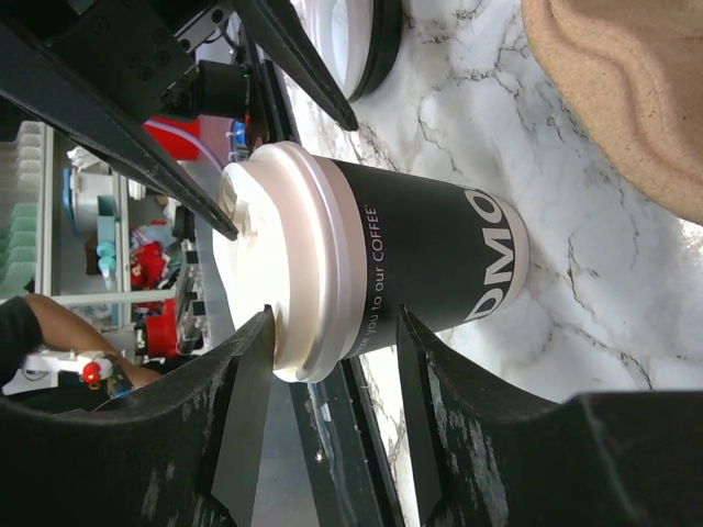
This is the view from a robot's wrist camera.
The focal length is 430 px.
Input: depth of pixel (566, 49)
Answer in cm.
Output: 9.7 centimetres.
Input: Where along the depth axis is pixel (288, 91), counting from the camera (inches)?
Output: 17.3 inches.
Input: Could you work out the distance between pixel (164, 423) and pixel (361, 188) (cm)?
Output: 10.3 centimetres.
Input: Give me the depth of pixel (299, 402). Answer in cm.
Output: 44.2 centimetres.
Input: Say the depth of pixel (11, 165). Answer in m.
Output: 2.143 metres.
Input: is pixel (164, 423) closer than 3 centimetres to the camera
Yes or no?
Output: No.
